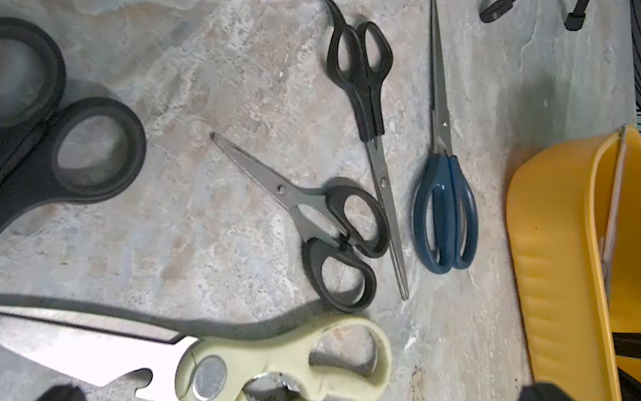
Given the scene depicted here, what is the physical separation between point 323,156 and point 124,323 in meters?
0.117

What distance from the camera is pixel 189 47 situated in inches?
7.08

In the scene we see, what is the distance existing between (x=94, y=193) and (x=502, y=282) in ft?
1.011

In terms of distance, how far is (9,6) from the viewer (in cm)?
13.7

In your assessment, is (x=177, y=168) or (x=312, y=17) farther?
(x=312, y=17)

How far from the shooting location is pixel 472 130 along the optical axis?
33.7cm

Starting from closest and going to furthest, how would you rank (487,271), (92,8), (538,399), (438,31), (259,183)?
(538,399), (92,8), (259,183), (438,31), (487,271)

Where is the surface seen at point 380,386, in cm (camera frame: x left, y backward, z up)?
(-3.0, -24.7, -8.9)

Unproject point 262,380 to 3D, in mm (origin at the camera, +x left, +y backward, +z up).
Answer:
(27, -210, -74)

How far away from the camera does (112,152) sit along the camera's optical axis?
0.160 m

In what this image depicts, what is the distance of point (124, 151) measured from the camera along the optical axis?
16.3 cm

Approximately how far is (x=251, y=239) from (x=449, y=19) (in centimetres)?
21.7

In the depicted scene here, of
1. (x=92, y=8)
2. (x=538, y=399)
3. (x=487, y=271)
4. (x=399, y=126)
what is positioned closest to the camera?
(x=538, y=399)

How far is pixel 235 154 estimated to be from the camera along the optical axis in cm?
19.4

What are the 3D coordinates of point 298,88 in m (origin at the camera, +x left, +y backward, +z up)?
(0.012, -0.220, 0.053)

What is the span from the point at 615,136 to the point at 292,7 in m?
0.276

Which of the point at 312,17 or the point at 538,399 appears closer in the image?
the point at 538,399

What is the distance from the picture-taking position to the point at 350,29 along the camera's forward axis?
0.232m

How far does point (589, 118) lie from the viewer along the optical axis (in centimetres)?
51.5

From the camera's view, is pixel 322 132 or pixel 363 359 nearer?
pixel 322 132

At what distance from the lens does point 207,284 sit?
0.619 feet

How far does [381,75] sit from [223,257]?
5.19 inches

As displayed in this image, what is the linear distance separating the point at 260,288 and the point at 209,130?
71 mm
